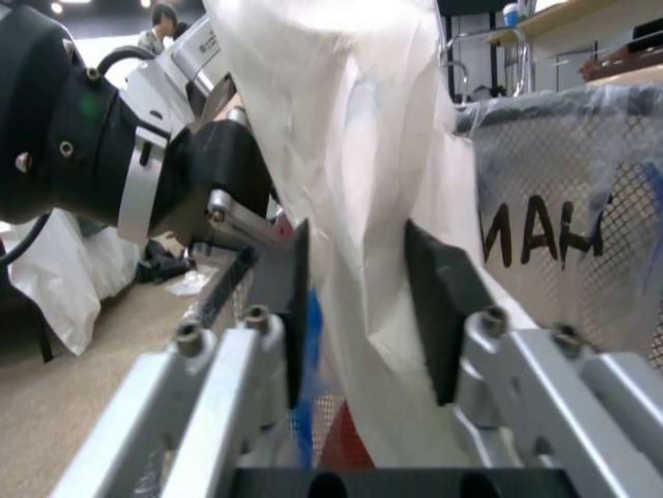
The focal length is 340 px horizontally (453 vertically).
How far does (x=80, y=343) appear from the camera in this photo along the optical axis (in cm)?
112.5

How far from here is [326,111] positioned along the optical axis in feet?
0.41

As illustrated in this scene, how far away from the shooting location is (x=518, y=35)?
6.234 ft

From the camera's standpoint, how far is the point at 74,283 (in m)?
1.11

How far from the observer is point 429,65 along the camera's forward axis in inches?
4.93

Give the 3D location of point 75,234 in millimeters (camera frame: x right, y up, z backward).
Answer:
(-924, 43, -1201)

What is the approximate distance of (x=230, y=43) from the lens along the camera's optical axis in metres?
0.13

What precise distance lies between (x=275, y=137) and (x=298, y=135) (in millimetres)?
10

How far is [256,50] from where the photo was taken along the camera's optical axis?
0.426 feet

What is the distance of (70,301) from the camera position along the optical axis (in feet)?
3.62

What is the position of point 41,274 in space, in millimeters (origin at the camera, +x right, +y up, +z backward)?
(-920, -57, -1055)

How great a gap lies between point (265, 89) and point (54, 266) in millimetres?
1290

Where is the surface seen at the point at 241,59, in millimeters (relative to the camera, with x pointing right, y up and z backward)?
(-36, 57, -132)

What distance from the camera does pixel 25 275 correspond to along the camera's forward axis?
3.393ft
